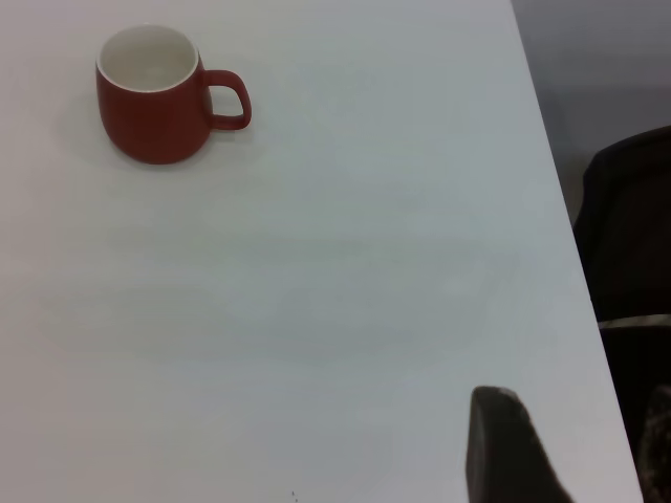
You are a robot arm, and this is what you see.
Need depth of point x=569, y=434 from the camera. 49.0 cm
depth from camera for point x=25, y=355 47.2 cm
If I'm looking through this camera, how far away is point x=172, y=181? 56.6 cm
Which one is farther, camera-wise: point x=612, y=190 or point x=25, y=194? point x=612, y=190
Estimate the distance between the camera and point x=494, y=453. 9.9 cm
Distance between point x=25, y=194 and point x=612, y=190 please 55.7 cm
Estimate the real-world distance between point x=569, y=434 and point x=494, y=453. 43.4 cm
